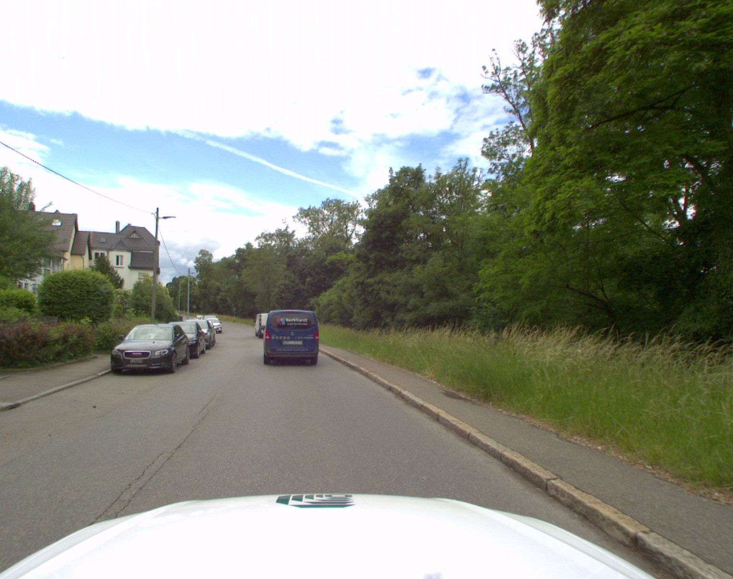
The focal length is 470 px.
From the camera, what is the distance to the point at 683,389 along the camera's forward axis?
20.6 ft

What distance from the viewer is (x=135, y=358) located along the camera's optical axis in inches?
478

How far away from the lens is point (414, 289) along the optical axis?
2452 centimetres

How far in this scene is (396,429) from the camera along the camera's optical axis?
6.53 metres

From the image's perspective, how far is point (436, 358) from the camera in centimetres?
1216

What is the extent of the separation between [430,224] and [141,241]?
63.9 m

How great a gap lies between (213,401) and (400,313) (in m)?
19.0

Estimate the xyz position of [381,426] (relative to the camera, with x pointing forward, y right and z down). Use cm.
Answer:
(665, 18, 195)

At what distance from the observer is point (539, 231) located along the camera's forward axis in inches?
491

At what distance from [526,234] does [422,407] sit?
674 centimetres

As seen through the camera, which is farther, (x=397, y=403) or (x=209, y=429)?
(x=397, y=403)

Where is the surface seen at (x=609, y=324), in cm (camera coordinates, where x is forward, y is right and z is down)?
(1617, 772, 117)

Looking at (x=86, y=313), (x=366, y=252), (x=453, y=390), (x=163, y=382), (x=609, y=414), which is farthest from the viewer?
(x=366, y=252)

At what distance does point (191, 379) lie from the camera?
38.5 ft

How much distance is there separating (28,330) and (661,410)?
13.2m

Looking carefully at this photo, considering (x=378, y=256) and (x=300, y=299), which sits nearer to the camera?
(x=378, y=256)

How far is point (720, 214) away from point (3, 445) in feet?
44.2

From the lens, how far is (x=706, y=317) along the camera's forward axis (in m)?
11.8

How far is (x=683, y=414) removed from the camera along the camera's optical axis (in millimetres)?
5477

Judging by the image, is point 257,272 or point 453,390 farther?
point 257,272

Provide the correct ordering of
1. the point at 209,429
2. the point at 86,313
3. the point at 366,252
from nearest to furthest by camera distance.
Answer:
the point at 209,429 → the point at 86,313 → the point at 366,252

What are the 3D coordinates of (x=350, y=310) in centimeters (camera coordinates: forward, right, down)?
(3800, -157, 169)

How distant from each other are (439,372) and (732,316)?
6092 millimetres
